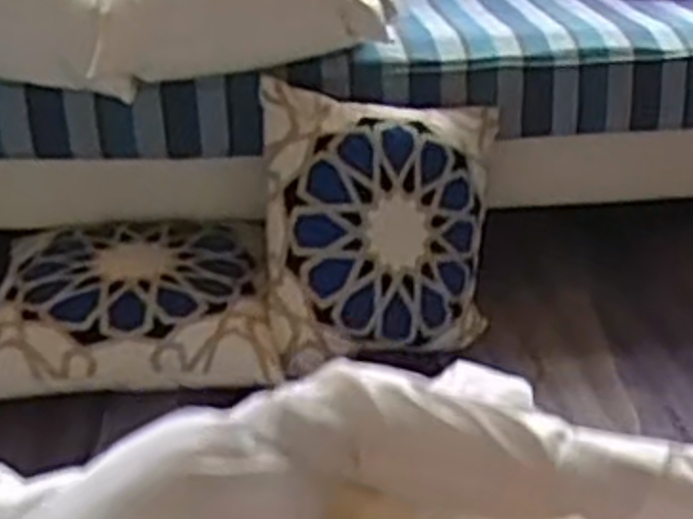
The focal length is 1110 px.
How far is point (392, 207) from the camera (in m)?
1.526
